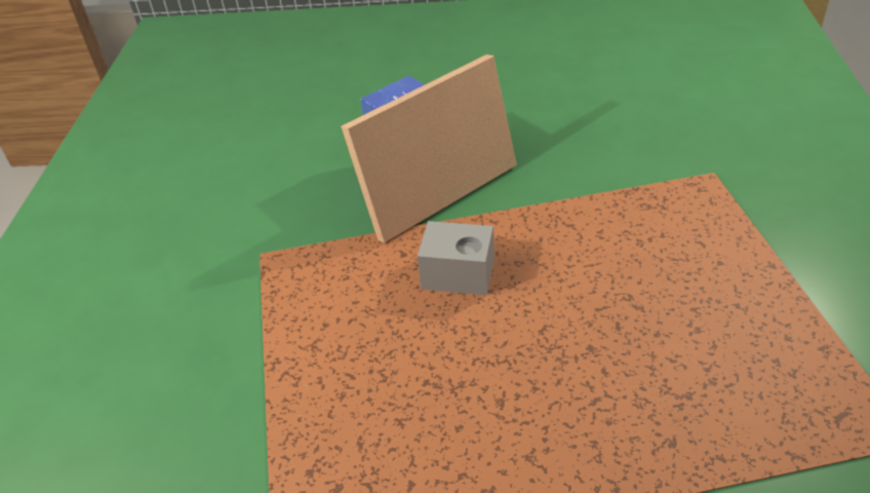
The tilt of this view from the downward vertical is 48 deg.
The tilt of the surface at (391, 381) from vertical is 90 deg.
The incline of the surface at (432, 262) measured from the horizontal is 88 deg.
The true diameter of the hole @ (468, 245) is 2.4 cm.
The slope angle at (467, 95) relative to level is 74 deg.
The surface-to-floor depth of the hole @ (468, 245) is 0.7 cm.
